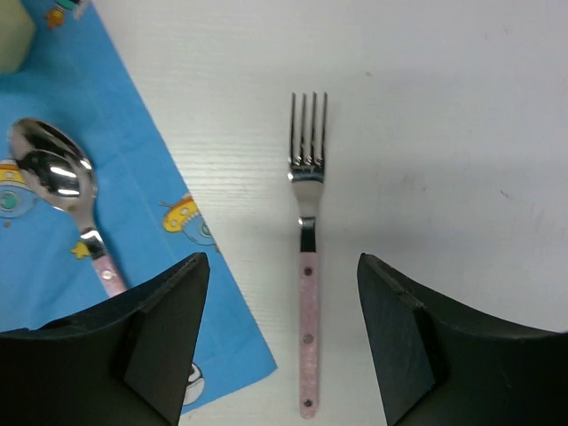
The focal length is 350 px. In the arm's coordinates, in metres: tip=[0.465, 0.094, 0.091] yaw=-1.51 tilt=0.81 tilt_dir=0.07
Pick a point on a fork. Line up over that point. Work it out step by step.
Fork: at (306, 163)
Where the gripper would land: (284, 237)
Error right in the image ≈ 0.016 m
Error up in the image ≈ 0.049 m
Image right, in the arm's axes = (cos(yaw), sin(yaw)) = (cos(-1.51), sin(-1.51)) = (0.061, -0.998)
Image up, in the arm's axes = (-sin(yaw), cos(yaw)) = (0.998, 0.061)
Move = error right · image right + error up · image up = 0.016 · (0.061, -0.998) + 0.049 · (0.998, 0.061) = (0.050, -0.013) m
Goal = tip + move = (0.465, 0.094) + (0.050, -0.013) = (0.515, 0.081) m
Length of the move = √(0.050² + (-0.013)²) = 0.052 m
Lined up before the move (within 0.02 m)? 0.052 ≥ 0.02, so no
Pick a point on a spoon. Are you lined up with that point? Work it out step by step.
Spoon: at (56, 169)
Where the gripper would land: (284, 237)
Error right in the image ≈ -0.139 m
Error up in the image ≈ 0.046 m
Image right, in the arm's axes = (cos(yaw), sin(yaw)) = (cos(-1.51), sin(-1.51)) = (0.061, -0.998)
Image up, in the arm's axes = (-sin(yaw), cos(yaw)) = (0.998, 0.061)
Move = error right · image right + error up · image up = -0.139 · (0.061, -0.998) + 0.046 · (0.998, 0.061) = (0.037, 0.142) m
Goal = tip + move = (0.465, 0.094) + (0.037, 0.142) = (0.502, 0.236) m
Length of the move = √(0.037² + 0.142²) = 0.147 m
Lined up (within 0.02 m)? 0.147 ≥ 0.02, so no
